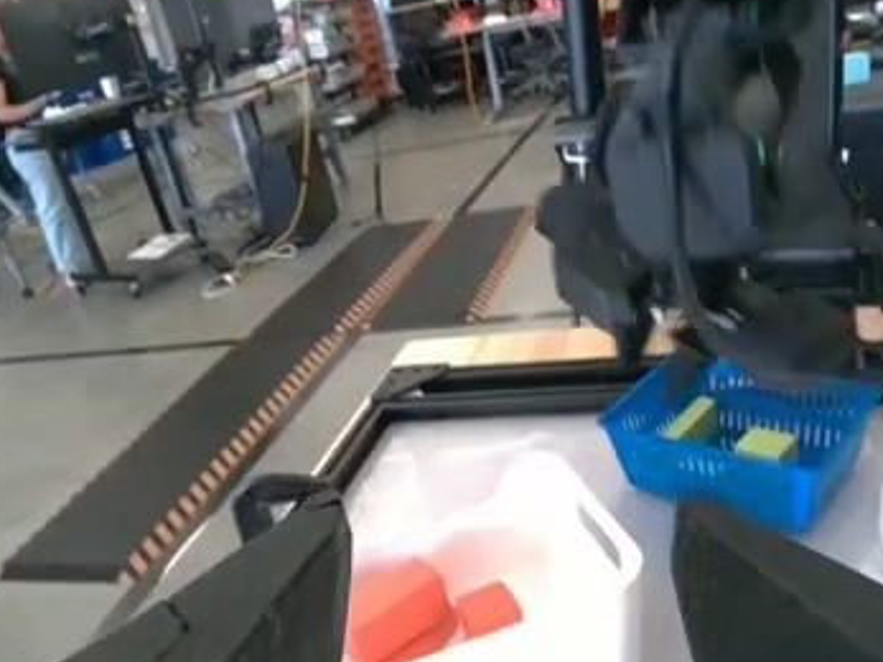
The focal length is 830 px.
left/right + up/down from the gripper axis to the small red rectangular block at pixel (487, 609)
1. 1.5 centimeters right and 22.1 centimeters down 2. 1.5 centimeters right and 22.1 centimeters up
1. 1.5 centimeters right and 22.1 centimeters down
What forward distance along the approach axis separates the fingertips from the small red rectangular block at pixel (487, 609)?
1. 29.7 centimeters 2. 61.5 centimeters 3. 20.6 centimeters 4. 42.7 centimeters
1. 29.7 centimeters
